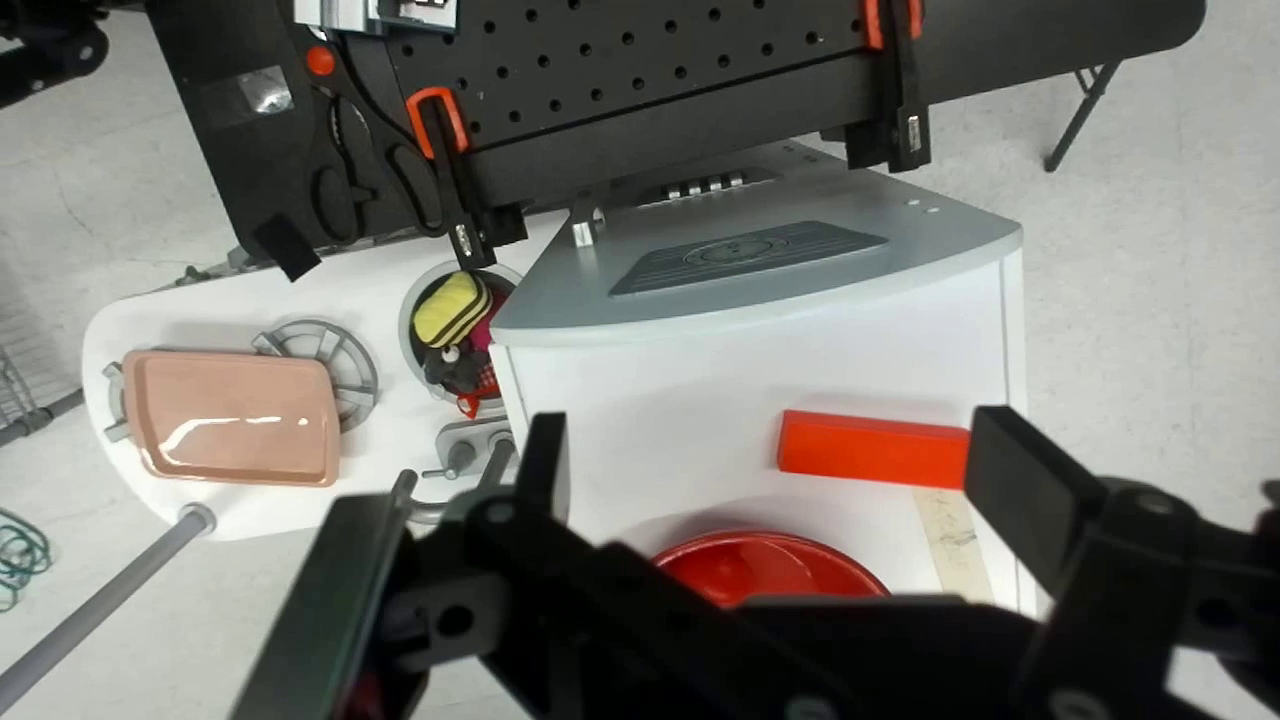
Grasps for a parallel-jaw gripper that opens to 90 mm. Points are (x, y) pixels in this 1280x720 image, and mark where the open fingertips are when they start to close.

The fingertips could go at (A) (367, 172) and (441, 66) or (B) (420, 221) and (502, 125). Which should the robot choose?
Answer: B

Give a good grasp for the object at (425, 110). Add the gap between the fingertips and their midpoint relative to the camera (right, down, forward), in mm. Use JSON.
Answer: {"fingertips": [[425, 186], [484, 170]], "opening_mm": 39, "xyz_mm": [-112, -111, 450]}

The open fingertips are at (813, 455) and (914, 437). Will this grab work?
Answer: No

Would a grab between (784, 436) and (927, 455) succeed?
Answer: No

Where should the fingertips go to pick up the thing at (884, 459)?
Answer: [[855, 490], [872, 400]]

